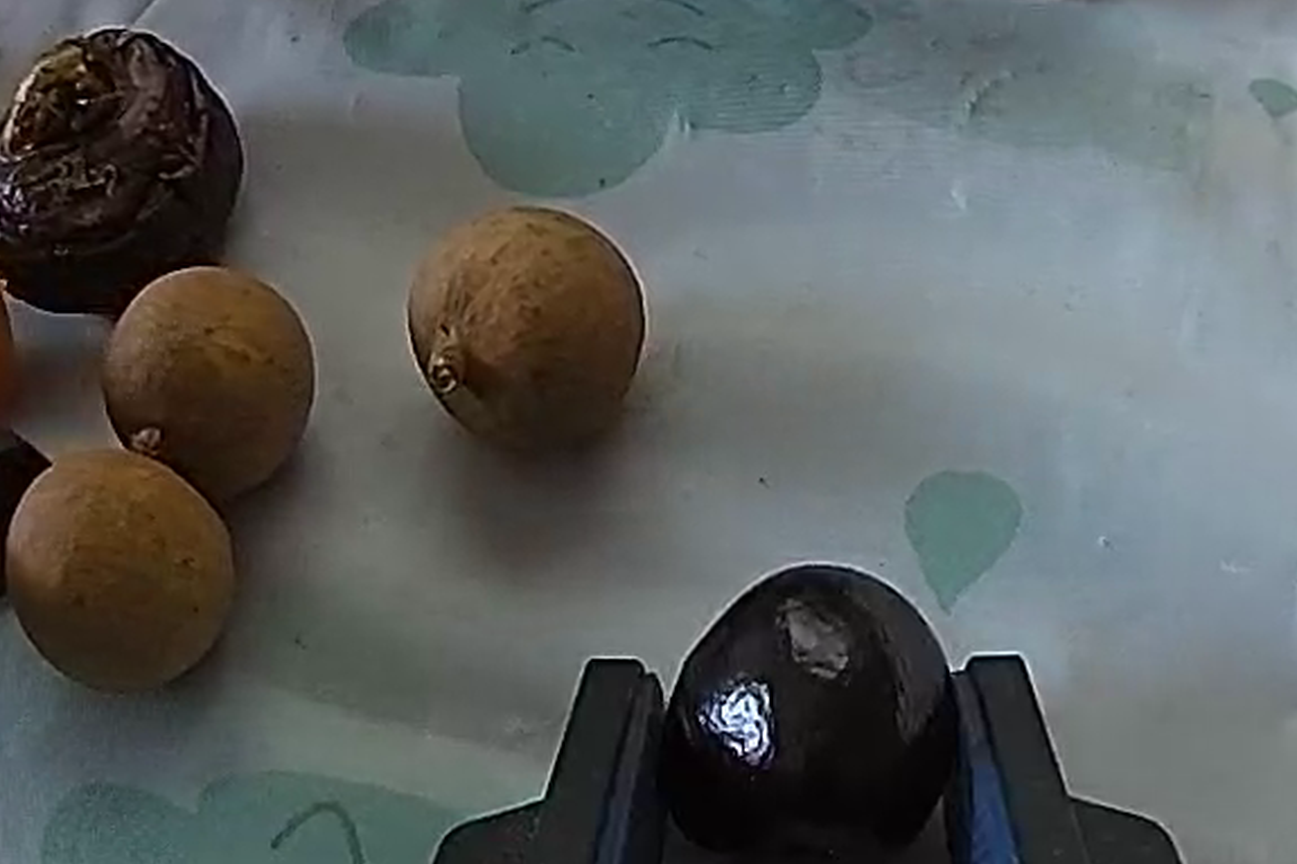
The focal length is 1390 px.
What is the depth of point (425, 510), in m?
0.143
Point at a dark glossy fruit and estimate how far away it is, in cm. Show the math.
Location: (806, 711)
Edges: (666, 709), (957, 709)
Size in pixels = 957 - 666 = 291 px
Real size: about 2.4 cm
Depth = focal length * real size / size in pixels = 1390 * 2.4 / 291 = 11.5 cm
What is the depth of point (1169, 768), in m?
0.124
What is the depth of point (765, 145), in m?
0.169
